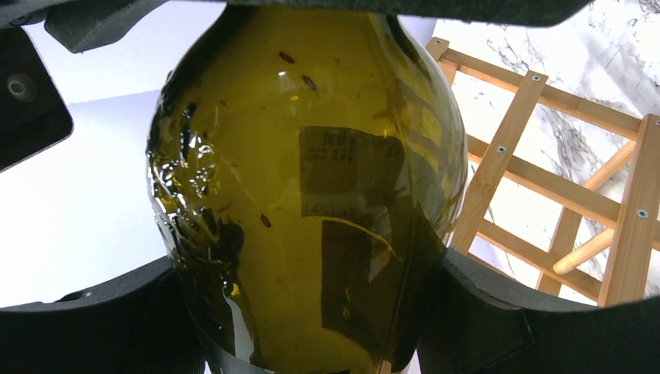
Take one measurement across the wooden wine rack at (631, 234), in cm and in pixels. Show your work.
Physical size ≈ 16.6 cm
Edge pixels: (506, 252), (562, 91)
Size in the image = √((562 - 506)² + (252 - 91)²) = 170 px
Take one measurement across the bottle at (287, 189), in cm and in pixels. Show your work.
Physical size ≈ 7.3 cm
Edge pixels: (150, 189), (462, 189)
Size in the image = 462 - 150 = 312 px
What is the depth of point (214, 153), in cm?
6.6
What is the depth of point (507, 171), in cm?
27.3
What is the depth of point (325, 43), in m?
0.063
